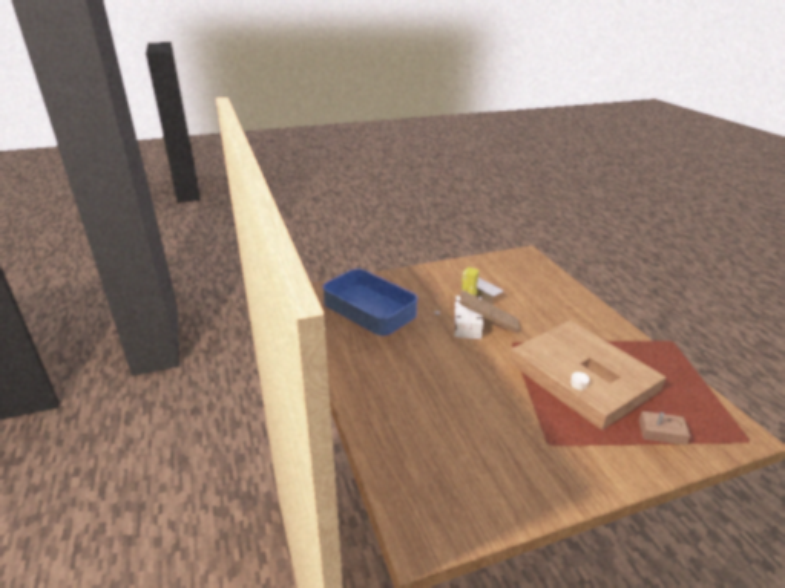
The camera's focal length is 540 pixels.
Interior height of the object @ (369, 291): 40 mm
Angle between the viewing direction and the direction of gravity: 58°
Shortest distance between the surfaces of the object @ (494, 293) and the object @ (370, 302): 146 mm
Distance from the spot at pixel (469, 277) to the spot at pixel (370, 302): 218 mm
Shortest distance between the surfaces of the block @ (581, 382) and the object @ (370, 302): 219 mm
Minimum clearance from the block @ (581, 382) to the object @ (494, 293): 158 mm
